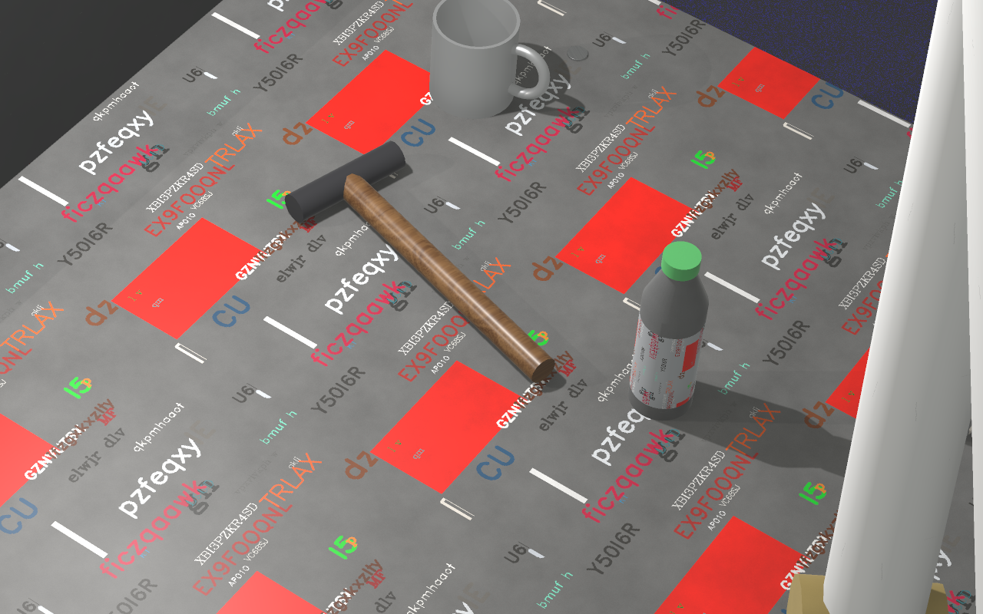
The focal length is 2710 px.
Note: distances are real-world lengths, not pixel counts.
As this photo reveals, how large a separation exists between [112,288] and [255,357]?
141mm

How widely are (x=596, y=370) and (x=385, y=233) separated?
22.0 centimetres

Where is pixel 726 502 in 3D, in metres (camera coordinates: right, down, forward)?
(0.185, 0.154, 2.139)

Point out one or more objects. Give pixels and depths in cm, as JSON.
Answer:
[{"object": "bottle", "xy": [670, 336], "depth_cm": 211.4}, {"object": "mug", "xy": [479, 58], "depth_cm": 235.8}]

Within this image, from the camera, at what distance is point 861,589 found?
1758 millimetres

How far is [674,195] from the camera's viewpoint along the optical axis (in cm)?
236.2

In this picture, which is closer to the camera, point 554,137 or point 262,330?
point 262,330

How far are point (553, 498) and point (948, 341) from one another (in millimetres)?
577

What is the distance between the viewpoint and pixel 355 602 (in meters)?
2.055

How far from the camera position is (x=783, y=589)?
2086 millimetres

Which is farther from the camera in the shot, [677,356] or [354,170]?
[354,170]

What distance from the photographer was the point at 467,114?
240.8 cm

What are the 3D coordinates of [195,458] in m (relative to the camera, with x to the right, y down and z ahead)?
(-0.234, 0.120, 2.140)

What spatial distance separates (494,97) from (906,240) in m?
0.857

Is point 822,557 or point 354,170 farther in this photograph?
point 354,170

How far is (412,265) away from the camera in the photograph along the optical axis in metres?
2.278

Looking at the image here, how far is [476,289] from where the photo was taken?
7.358 feet

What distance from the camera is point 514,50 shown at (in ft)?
7.777
